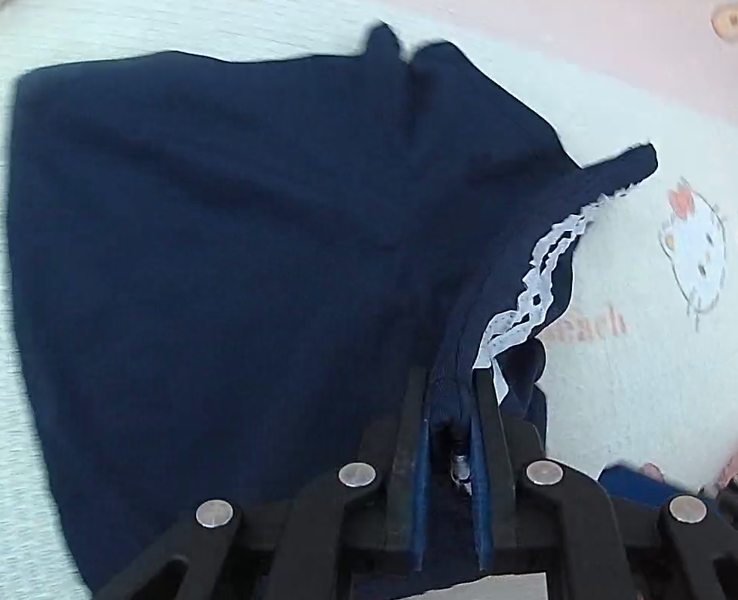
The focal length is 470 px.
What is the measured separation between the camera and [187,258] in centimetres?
20.4

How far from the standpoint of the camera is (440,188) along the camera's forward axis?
0.246 m

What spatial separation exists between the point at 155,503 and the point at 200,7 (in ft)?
0.967

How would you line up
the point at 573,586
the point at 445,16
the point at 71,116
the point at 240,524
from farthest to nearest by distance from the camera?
the point at 445,16
the point at 71,116
the point at 240,524
the point at 573,586

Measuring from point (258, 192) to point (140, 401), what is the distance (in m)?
0.111

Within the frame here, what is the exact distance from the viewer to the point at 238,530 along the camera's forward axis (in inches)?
2.73

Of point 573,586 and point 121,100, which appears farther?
point 121,100

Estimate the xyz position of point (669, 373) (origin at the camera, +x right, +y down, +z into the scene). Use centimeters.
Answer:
(24.9, 6.7, 32.9)

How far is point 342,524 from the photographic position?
6.9 centimetres

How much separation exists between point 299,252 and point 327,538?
16.9 centimetres

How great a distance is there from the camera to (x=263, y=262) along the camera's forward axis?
0.706 ft

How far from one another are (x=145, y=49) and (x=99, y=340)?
18.2 cm

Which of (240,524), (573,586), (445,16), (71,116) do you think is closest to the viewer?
(573,586)

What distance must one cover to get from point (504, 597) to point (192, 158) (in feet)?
0.968

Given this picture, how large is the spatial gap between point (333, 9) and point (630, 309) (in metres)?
0.328

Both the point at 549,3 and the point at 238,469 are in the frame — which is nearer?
the point at 238,469

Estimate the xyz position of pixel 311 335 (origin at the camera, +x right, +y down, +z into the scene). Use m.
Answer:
(-0.027, 0.016, 0.215)

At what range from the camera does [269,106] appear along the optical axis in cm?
22.4

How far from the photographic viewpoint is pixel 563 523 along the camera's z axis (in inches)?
2.48

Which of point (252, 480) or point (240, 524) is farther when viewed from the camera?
point (252, 480)

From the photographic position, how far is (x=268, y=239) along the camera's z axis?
0.218 metres

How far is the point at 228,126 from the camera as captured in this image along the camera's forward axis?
0.215 meters

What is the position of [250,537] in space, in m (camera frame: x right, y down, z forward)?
(-0.021, 0.040, 0.070)
